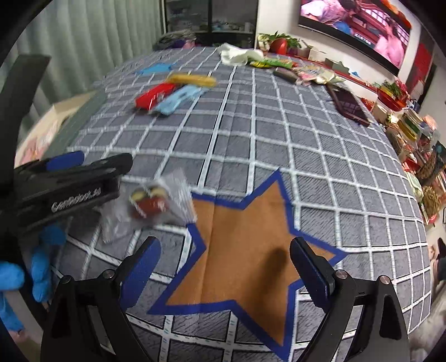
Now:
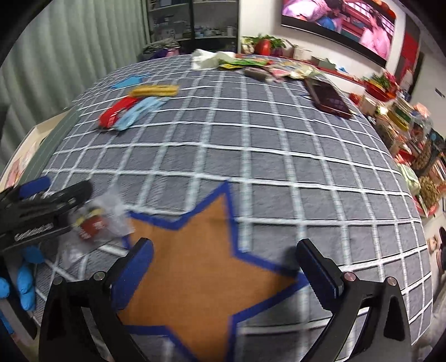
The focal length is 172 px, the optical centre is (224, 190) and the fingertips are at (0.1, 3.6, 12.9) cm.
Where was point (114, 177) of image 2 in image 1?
[165, 158]
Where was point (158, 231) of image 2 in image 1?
[221, 210]
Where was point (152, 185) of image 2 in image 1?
[209, 168]
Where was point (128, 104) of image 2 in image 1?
[167, 90]
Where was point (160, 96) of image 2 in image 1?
[199, 86]
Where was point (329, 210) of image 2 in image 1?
[355, 202]
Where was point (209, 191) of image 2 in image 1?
[264, 177]
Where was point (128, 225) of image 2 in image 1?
[190, 205]
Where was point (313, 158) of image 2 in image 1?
[341, 158]
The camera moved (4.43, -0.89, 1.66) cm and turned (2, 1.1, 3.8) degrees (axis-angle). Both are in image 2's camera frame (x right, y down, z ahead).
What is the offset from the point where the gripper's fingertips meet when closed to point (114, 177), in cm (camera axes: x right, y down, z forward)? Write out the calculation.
Same point in image 1: (165, 158)
Lens distortion: too large to triangulate
Depth ≈ 14.5 cm
Right of the camera ≈ -10.8 cm
Down from the camera ≈ -1.2 cm
Offset = (right, down, depth) - fingertips = (-10.8, -1.2, 14.5) - (0.1, 3.6, 12.9) = (-10.9, -4.8, 1.6) cm
Between the fingers? no
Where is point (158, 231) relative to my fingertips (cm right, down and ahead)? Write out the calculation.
Same point in image 1: (221, 210)
Lens distortion: too large to triangulate
Depth ≈ 11.6 cm
Right of the camera ≈ -4.8 cm
Down from the camera ≈ 3.0 cm
Offset = (right, down, depth) - fingertips = (-4.8, 3.0, 11.6) - (0.1, 3.6, 12.9) = (-4.9, -0.6, -1.3) cm
Between the fingers? maybe
